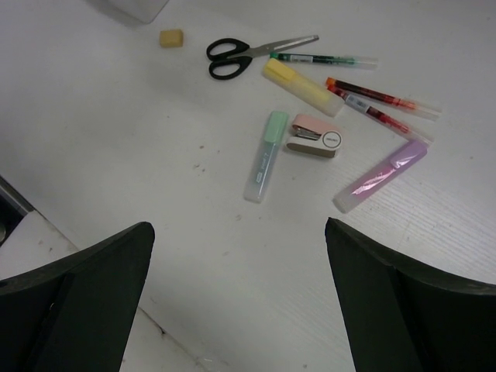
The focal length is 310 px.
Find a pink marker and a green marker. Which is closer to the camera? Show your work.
Pink marker: pixel (401, 159), depth ≈ 35.0 cm
Green marker: pixel (346, 61), depth ≈ 39.6 cm
Compare the depths: 35.0 < 39.6
Closer: pink marker
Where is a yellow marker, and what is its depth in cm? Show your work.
Pixel: (277, 73)
Edges: (265, 65), (340, 109)
Apparent size = √((340 - 265)² + (109 - 65)²) = 87 px
Real size ≈ 11.5 cm
Distance = focal length · real size / apparent size = 310 · 11.5 / 87 = 41.0 cm
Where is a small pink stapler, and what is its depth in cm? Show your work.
Pixel: (315, 137)
Edges: (294, 131), (341, 143)
Apparent size = √((341 - 294)² + (143 - 131)²) = 49 px
Real size ≈ 5.7 cm
Distance = focal length · real size / apparent size = 310 · 5.7 / 49 = 36.1 cm
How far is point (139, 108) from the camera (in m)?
0.442
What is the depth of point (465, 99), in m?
0.364
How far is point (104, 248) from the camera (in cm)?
10.5
